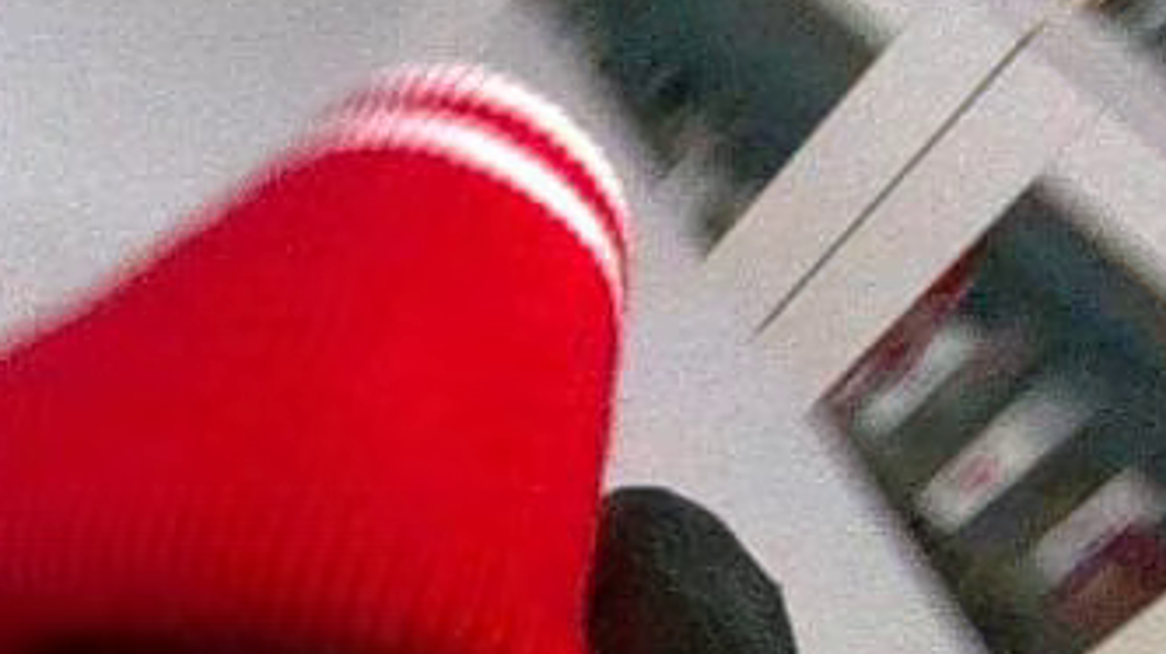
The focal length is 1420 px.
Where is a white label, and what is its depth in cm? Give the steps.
Position in the image: (1041, 417)
Opposite edges: (926, 519), (1071, 393)
Span in pixels = √((1071 - 926)² + (519 - 393)²) = 192 px
Real span ≈ 12.9 cm
Depth = focal length · real span / span in pixels = 1420 · 12.9 / 192 = 95.4 cm
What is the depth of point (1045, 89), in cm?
88.1
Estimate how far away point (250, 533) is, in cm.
6.9
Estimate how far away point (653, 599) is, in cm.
8.0
